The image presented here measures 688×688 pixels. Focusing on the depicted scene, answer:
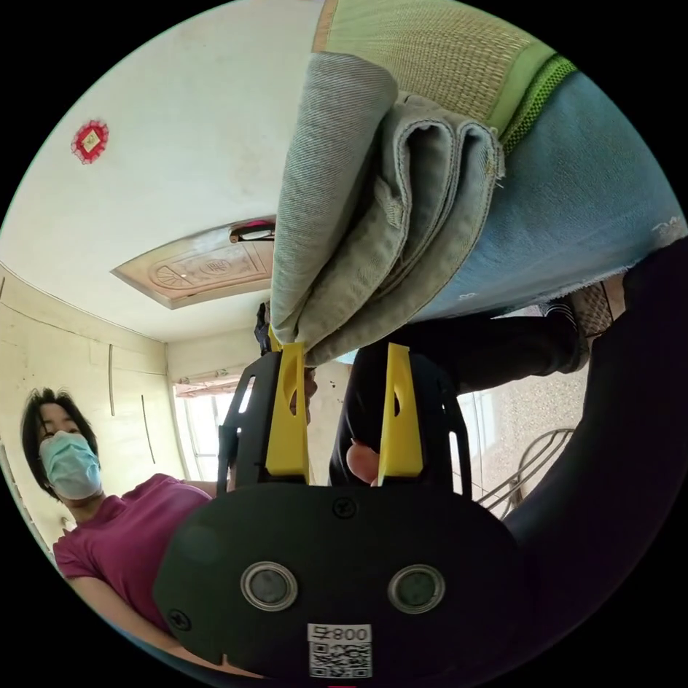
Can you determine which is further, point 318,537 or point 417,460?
point 417,460

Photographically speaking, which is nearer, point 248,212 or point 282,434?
point 282,434

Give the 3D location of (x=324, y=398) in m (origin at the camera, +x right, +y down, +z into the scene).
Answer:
(-0.329, 0.912, 3.370)

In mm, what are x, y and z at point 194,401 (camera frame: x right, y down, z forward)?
(-2960, 1106, 3317)

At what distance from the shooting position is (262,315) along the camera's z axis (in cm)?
246.2

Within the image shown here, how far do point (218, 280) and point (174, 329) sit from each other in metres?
1.62

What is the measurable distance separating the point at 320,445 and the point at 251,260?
9.870 feet

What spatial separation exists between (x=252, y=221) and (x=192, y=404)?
12.235 ft

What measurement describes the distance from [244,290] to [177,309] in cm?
102.4

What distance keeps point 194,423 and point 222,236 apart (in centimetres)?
369.9

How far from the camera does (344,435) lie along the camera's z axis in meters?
0.33

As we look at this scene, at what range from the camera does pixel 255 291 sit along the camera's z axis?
89.73 inches

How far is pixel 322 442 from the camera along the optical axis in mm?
3292

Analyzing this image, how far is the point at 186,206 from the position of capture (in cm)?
92.1

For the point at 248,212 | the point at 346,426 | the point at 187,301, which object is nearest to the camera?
the point at 346,426

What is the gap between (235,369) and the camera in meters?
3.30

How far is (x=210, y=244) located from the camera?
1.39 meters

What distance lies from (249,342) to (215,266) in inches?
72.63

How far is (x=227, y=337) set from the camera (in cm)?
334.0

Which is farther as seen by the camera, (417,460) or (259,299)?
(259,299)

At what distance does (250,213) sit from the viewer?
118.8 cm

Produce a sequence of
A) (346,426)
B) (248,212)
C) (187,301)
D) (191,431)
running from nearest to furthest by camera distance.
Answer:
1. (346,426)
2. (248,212)
3. (187,301)
4. (191,431)

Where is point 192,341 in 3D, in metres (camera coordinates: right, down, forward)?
(-2.861, -0.075, 3.255)
